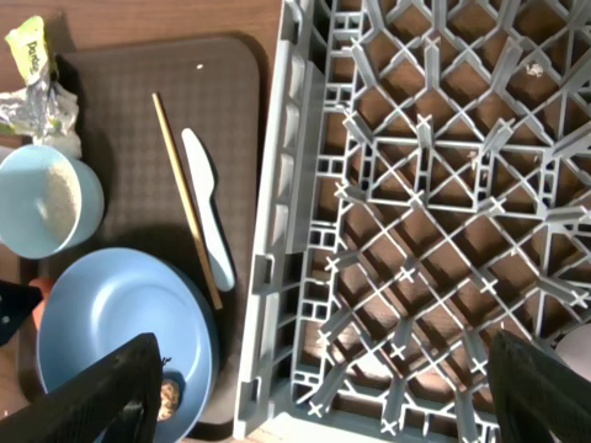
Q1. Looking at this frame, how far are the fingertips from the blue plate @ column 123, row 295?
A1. Approximately 16.0 in.

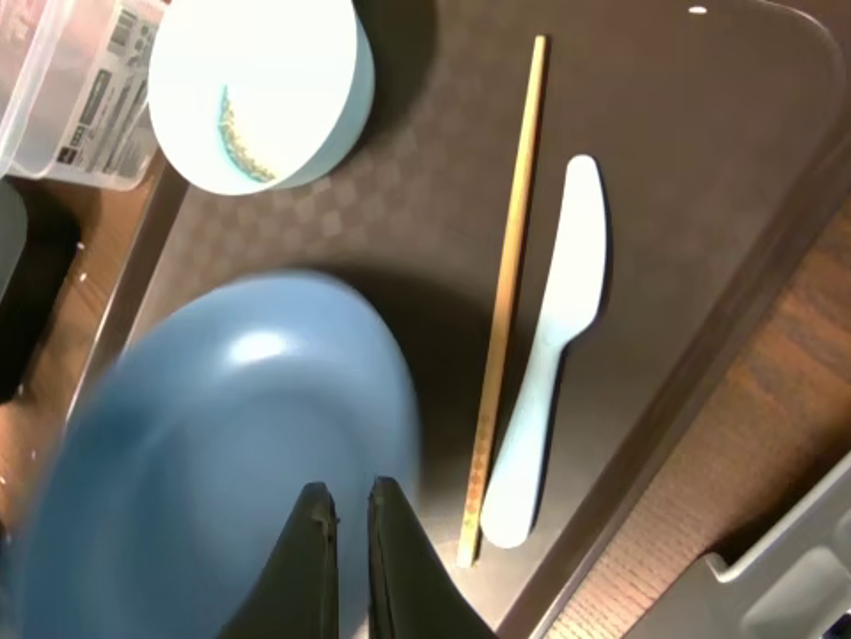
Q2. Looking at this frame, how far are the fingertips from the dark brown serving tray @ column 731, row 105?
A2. Approximately 8.9 in.

